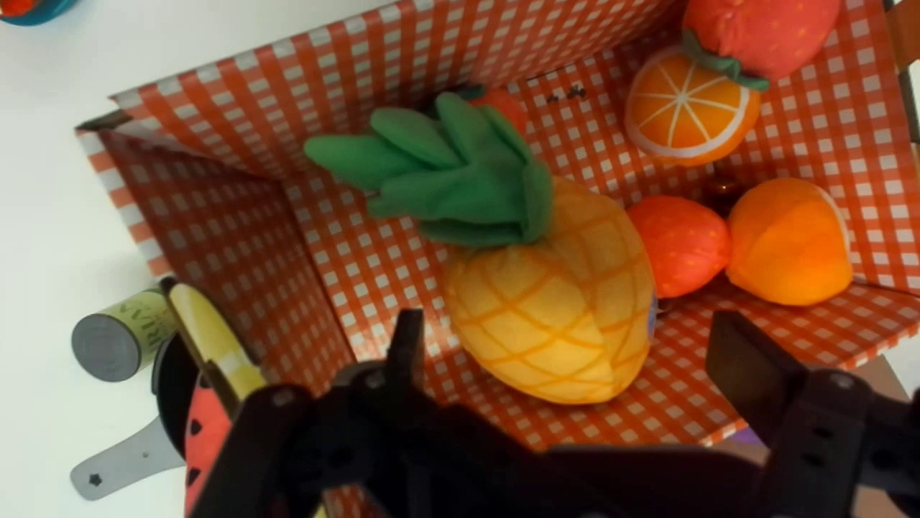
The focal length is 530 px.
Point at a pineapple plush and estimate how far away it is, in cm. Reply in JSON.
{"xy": [548, 285], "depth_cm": 17.6}
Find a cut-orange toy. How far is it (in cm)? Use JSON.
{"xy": [691, 108], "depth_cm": 22.7}
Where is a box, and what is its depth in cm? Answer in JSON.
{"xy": [244, 221], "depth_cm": 20.3}
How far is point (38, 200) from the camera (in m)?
0.35
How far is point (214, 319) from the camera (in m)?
0.15
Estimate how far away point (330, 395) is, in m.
0.12
